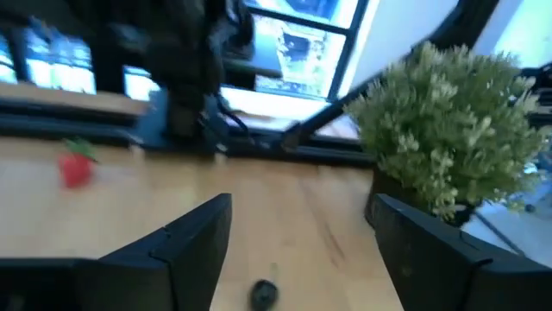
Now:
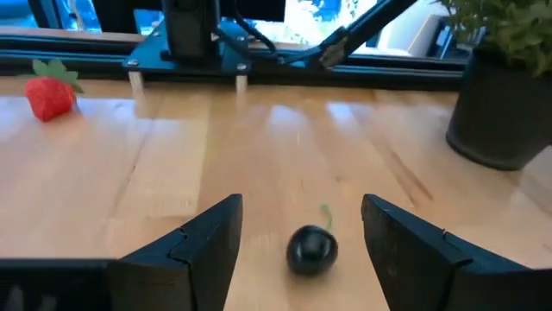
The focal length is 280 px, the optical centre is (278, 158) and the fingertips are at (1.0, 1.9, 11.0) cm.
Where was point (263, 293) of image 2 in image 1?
out of view
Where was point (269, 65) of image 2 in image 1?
[243, 145]
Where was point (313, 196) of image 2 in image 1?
[267, 255]
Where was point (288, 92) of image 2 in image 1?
[255, 166]
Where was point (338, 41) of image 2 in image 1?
[294, 132]
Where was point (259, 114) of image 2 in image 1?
[232, 185]
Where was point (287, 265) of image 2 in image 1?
[248, 306]
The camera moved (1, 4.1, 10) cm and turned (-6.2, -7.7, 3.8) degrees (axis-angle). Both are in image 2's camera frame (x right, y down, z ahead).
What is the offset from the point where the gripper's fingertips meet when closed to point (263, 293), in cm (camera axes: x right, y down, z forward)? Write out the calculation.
Same point in image 1: out of view, so can't triangulate
Depth: about 13.0 cm
Right of the camera = (x - centre x) * depth / focal length = (263 - 278) * 13.0 / 280 = -0.7 cm
Down from the camera = (y - centre y) * depth / focal length = (293 - 158) * 13.0 / 280 = 6.3 cm
From the fingertips = (right, down, depth) - fingertips = (-0.7, 6.3, 13.0) - (1.0, 1.9, 11.0) = (-1.7, 4.4, 2.0) cm
Would the fingertips close on that exact spot? no
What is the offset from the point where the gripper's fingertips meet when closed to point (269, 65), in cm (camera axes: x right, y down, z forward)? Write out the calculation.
Same point in image 1: (243, 145)
Lens distortion: small
With the camera's turn undone = (243, 145) rotated by (6.2, 7.7, -3.8) degrees = (279, 116)
Shift in y = 116 - 65 = 51 px
Pixels from centre = 116 - 158 = -42 px
Depth = (focal length * move down - pixels from centre * move ahead) / shift = (280 * 4.1 - (-42) * 10) / 51 = (1148 - (-420)) / 51 = 1568 / 51 = 30.7 cm
Right of the camera = (x - centre x) * depth / focal length = (269 - 278) * 30.7 / 280 = -1.0 cm
Down from the camera = (y - centre y) * depth / focal length = (65 - 158) * 30.7 / 280 = -10.2 cm
From the fingertips = (right, down, depth) - fingertips = (-1.0, -10.2, 30.7) - (1.0, 1.9, 11.0) = (-2.0, -12.1, 19.7) cm
Would the fingertips close on that exact spot? no
